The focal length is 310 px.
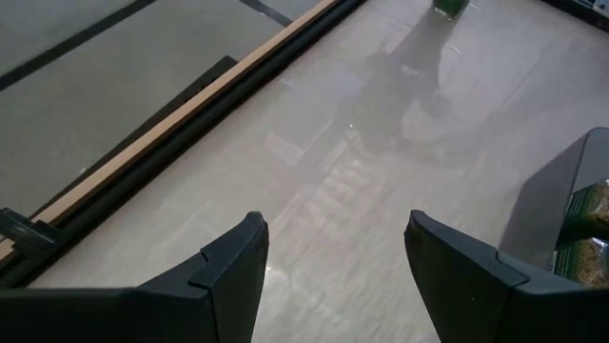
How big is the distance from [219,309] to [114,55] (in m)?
1.638

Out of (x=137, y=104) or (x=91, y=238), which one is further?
(x=137, y=104)

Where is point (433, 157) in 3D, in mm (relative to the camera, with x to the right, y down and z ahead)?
(139, -18, 338)

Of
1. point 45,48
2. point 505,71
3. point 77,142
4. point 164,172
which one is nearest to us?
point 164,172

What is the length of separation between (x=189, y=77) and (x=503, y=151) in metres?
1.293

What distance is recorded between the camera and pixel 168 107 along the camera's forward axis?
1261 mm

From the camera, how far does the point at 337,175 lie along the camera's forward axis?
1.033 feet

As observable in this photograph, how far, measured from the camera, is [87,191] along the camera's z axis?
262 millimetres

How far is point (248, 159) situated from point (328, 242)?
0.376 ft

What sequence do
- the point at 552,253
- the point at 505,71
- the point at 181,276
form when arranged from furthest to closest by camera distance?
the point at 505,71, the point at 552,253, the point at 181,276

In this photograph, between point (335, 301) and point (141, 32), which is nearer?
point (335, 301)

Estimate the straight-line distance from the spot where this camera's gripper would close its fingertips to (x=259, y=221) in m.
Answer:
0.029

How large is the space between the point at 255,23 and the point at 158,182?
1.468 meters

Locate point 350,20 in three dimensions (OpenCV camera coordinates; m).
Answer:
(0.061, -0.215, 0.428)

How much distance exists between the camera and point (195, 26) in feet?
4.863

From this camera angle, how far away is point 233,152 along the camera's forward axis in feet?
1.032

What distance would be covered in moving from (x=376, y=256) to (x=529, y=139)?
24.8 cm

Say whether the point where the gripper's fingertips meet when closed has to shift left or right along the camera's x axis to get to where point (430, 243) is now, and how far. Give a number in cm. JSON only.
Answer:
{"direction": "right", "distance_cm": 2.4}

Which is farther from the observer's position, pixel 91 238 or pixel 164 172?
pixel 164 172

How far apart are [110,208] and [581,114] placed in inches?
21.80

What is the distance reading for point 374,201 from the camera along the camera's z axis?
12.04 inches

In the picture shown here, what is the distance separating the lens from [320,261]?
274mm

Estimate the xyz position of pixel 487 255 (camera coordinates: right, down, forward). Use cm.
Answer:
(4.2, 1.9, 7.1)

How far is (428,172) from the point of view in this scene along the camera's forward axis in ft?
1.076

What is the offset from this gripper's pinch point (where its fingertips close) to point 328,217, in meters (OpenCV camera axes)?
(0.010, 0.022, 0.184)

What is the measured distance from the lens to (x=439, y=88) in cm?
38.7

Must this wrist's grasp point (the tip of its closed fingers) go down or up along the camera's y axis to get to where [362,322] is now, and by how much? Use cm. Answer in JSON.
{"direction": "down", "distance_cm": 10.4}
